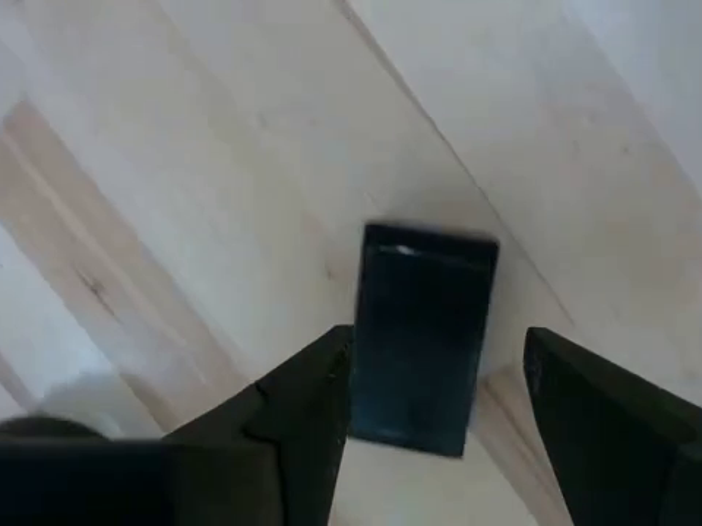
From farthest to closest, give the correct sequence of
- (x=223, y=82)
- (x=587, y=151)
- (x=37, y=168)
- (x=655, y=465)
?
1. (x=37, y=168)
2. (x=223, y=82)
3. (x=587, y=151)
4. (x=655, y=465)

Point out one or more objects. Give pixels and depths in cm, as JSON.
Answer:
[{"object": "small dark clip", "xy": [424, 336], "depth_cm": 12.1}]

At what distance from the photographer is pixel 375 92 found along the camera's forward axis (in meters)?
0.128

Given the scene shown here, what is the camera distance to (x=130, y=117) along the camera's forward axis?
0.487ft

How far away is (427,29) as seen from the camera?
12.2cm

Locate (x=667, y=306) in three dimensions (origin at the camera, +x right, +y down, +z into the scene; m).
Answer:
(0.084, 0.011, 0.118)

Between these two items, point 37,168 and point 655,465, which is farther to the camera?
point 37,168

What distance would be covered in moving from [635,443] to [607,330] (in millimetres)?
69

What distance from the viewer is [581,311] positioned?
12.4cm

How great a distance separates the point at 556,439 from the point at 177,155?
0.415ft

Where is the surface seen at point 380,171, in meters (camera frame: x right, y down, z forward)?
(0.009, -0.025, 0.132)

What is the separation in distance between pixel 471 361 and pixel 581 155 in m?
0.060

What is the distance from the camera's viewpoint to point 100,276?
16.2 centimetres

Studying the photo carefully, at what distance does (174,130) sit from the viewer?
0.145 metres

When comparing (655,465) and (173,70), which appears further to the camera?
(173,70)

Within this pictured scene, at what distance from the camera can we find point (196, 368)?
6.28 inches

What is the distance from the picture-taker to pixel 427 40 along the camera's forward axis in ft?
0.400

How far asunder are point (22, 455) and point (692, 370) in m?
0.143
